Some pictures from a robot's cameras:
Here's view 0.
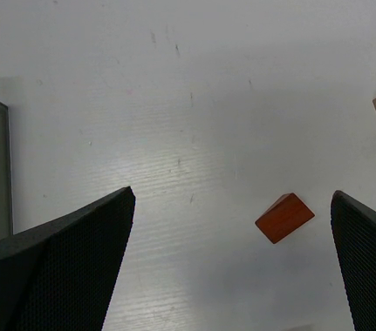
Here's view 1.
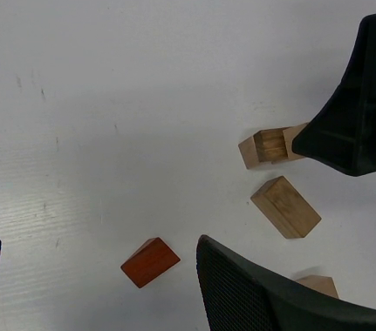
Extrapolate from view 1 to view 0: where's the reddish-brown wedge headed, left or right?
right
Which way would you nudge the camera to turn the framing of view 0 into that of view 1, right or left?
right
